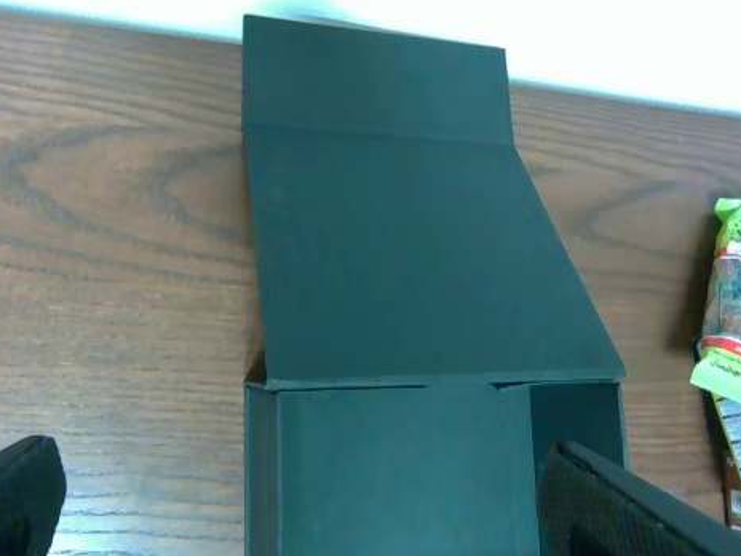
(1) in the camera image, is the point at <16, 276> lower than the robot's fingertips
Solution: No.
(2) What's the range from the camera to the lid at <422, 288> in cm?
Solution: 28.5 centimetres.
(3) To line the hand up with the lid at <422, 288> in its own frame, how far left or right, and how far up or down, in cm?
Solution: 7.0 centimetres to the right, 5.6 centimetres down.
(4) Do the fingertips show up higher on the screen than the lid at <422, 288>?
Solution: No.
